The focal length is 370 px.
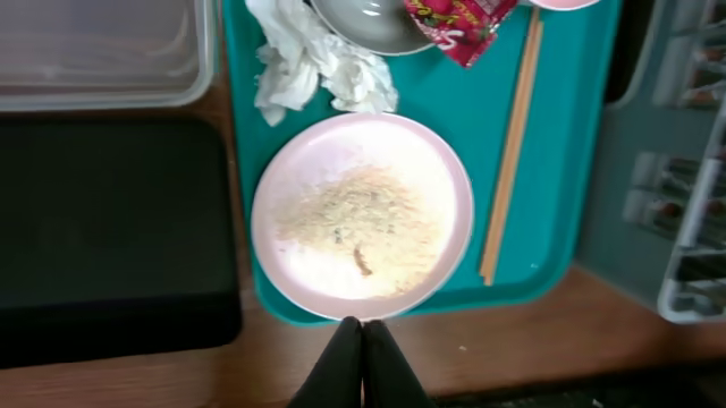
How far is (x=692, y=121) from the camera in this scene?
0.26 m

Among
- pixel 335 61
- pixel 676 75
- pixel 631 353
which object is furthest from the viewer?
pixel 631 353

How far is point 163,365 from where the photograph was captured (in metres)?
0.34

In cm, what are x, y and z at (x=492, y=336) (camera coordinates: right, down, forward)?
(14.0, 14.2, 39.8)

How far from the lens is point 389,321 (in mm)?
370

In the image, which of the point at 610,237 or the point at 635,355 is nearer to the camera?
the point at 610,237

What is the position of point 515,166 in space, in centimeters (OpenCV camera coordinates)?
(13.8, -3.6, 33.3)

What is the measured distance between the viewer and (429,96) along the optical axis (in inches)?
11.90

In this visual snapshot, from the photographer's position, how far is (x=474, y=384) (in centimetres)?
41.5

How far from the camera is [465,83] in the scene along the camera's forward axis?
0.994ft

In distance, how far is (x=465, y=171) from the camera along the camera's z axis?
32.8cm

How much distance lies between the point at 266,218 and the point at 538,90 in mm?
255

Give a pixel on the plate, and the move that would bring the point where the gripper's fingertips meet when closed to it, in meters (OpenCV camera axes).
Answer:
(362, 213), offset (0.000, -0.027, 0.220)

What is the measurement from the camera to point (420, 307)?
0.36 meters

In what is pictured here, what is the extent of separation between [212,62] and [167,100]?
4.4cm

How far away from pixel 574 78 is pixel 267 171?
0.896 ft

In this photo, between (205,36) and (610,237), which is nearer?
(205,36)

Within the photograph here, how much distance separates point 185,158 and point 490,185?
0.26m
